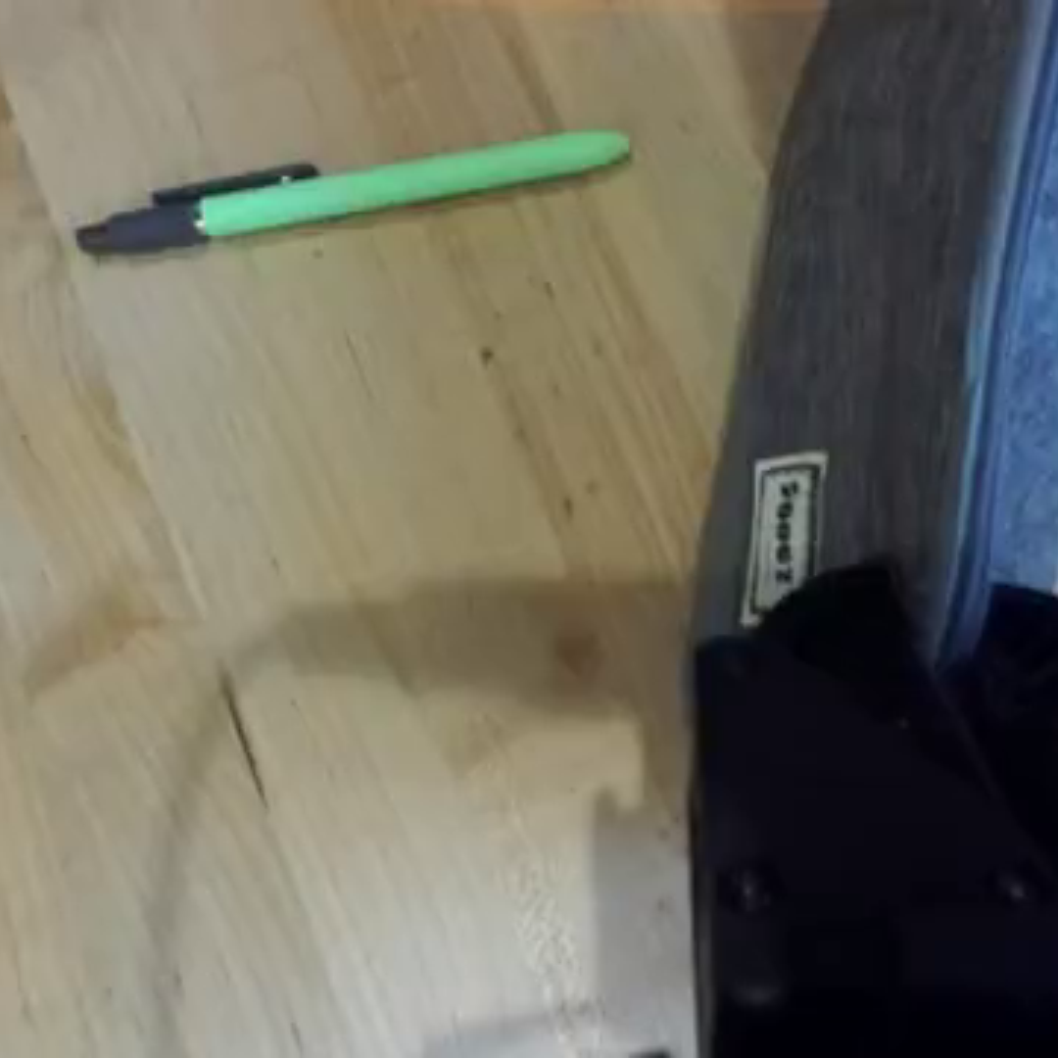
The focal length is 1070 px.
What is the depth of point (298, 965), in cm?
26.0
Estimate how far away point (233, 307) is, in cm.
28.7
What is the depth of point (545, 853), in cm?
26.3
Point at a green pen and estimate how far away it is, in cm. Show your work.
Location: (268, 201)
Edges: (76, 236), (622, 135)
Apparent size = √((622 - 76)² + (236 - 135)²) = 555 px
True size ≈ 14.7 cm
Distance from the camera = focal length × true size / apparent size = 1070 × 14.7 / 555 = 28.3 cm
